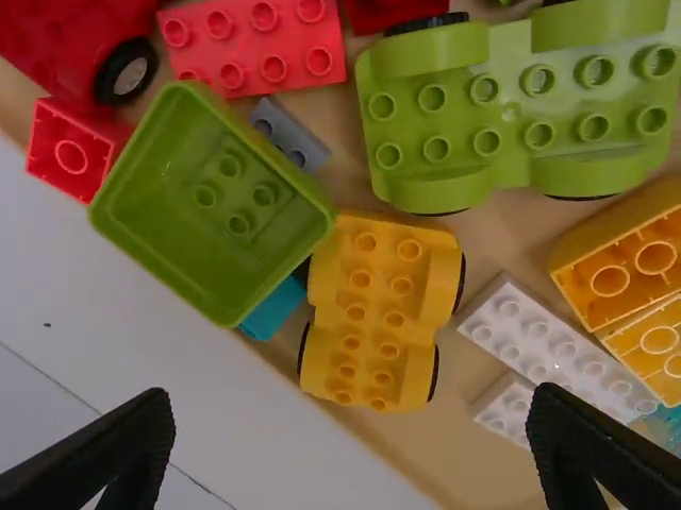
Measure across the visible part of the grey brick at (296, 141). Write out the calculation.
Physical span: about 3.3 cm
Edges: (256, 105), (321, 165)
Apparent span = sqrt((321 - 256)^2 + (165 - 105)^2) = 88 px
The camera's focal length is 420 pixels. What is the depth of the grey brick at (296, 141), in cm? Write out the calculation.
Distance = focal length * physical span / apparent span = 420 * 3.3 / 88 = 15.8 cm
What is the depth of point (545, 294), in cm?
18.6
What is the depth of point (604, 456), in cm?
6.7
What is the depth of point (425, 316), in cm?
16.6
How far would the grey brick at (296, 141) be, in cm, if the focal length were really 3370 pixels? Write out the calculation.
Distance = focal length * physical span / apparent span = 3370 * 3.3 / 88 = 126.4 cm
